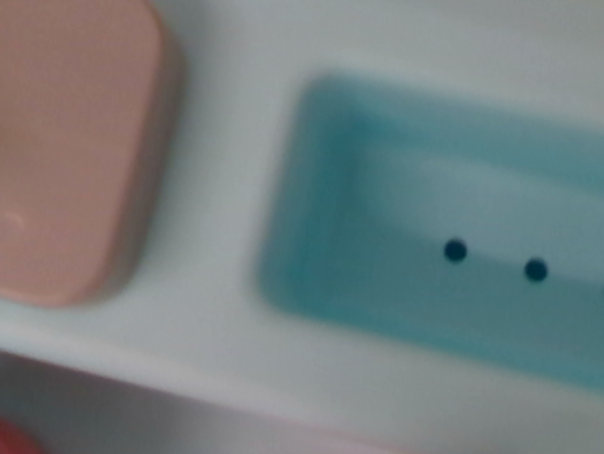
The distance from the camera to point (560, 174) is 22 cm.
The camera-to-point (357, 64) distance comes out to 19 cm.
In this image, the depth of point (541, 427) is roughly 18 cm.
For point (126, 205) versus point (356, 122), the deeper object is point (356, 122).
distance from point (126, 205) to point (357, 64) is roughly 4 cm
